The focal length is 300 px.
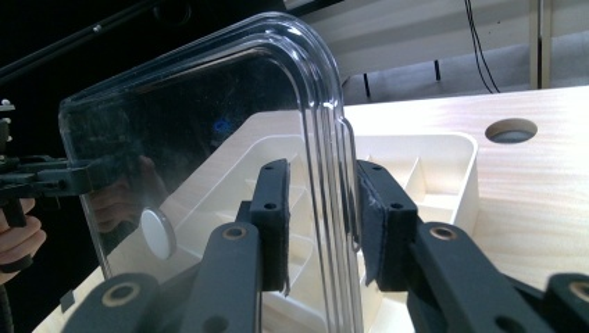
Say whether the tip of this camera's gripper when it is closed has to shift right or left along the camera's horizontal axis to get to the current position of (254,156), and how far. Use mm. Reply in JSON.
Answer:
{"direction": "left", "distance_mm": 31}

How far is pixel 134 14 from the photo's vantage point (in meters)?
1.236

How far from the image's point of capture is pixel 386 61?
4.928 ft

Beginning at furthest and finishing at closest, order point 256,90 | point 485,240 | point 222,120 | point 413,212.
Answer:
point 485,240, point 222,120, point 256,90, point 413,212

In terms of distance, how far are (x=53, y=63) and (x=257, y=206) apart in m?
1.379

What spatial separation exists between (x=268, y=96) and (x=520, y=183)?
0.926 feet

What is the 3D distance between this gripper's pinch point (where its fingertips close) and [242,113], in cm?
7.6

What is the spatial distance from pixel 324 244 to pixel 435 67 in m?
1.919

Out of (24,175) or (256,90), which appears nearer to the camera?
(256,90)

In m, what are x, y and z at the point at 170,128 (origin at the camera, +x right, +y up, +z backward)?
(-0.086, 0.026, -0.208)

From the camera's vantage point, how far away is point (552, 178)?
0.933 feet

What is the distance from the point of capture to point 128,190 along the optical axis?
25.9 centimetres

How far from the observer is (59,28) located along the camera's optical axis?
1.087 meters

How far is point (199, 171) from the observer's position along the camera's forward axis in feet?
0.668

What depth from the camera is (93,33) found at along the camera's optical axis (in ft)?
3.734

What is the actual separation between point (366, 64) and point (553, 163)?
137.4cm

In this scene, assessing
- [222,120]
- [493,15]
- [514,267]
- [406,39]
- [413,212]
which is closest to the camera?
[413,212]

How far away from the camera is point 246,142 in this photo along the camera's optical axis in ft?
0.573

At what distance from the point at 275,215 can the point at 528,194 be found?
0.307 m

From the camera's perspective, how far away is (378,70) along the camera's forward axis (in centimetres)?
155.2

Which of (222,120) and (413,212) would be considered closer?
(413,212)

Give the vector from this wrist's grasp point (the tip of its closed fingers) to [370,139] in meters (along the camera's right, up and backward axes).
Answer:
(0.076, 0.036, -0.223)

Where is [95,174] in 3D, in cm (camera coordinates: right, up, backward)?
(-18.1, -0.7, -27.3)

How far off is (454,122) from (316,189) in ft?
1.240

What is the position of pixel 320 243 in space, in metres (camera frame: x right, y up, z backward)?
(0.009, -0.026, -0.101)

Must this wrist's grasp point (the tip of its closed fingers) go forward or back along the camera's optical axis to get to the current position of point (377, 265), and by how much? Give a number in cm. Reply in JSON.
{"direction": "back", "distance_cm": 3.4}
